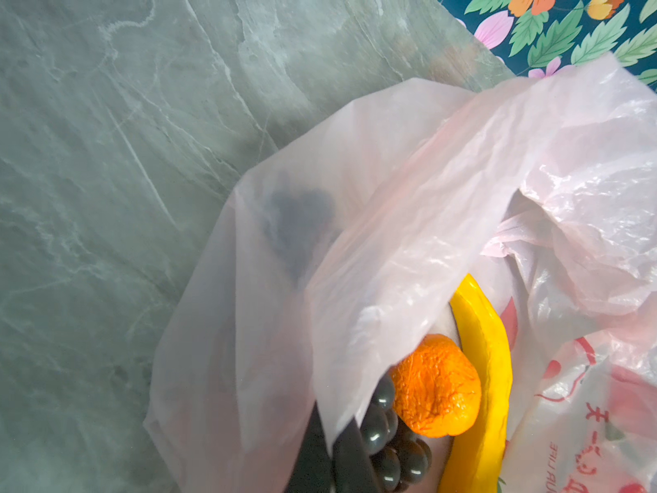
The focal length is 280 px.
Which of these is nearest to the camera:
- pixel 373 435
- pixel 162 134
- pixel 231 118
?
pixel 373 435

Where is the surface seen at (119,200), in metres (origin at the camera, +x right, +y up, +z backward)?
(-0.103, 0.021, -0.139)

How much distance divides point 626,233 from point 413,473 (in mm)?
196

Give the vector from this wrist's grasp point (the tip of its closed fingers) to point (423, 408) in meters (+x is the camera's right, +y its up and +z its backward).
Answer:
(0.054, -0.037, -0.065)

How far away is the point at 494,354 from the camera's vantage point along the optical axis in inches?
7.69

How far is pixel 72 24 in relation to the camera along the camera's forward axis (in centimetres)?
14.7

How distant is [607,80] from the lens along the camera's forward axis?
0.133m

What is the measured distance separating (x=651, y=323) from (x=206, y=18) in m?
0.356

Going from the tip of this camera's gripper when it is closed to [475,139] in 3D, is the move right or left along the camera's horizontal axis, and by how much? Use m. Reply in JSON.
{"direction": "right", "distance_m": 0.050}

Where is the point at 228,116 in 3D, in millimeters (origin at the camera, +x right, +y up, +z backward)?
(-62, 76, -174)

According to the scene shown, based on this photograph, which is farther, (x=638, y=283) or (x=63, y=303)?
(x=638, y=283)

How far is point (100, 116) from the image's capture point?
0.144 metres

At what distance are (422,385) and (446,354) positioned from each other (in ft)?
0.076

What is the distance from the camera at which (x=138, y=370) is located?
128 mm

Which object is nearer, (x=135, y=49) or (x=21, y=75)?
(x=21, y=75)

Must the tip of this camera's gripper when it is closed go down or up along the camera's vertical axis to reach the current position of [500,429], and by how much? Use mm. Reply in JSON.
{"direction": "down", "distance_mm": 64}

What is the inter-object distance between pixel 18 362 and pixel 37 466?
0.039m

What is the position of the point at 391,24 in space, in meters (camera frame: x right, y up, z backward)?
(0.063, 0.206, -0.272)

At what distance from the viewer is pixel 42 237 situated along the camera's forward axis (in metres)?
0.124

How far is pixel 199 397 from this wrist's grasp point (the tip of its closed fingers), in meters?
0.081

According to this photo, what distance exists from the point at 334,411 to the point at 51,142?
0.550 ft

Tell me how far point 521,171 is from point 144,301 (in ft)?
0.550

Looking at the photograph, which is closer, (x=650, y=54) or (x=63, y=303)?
(x=63, y=303)

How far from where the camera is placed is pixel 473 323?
208mm

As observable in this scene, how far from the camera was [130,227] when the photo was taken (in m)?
0.139

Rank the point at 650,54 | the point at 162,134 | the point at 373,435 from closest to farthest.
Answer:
the point at 373,435 → the point at 162,134 → the point at 650,54

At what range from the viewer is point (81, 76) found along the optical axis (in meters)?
0.144
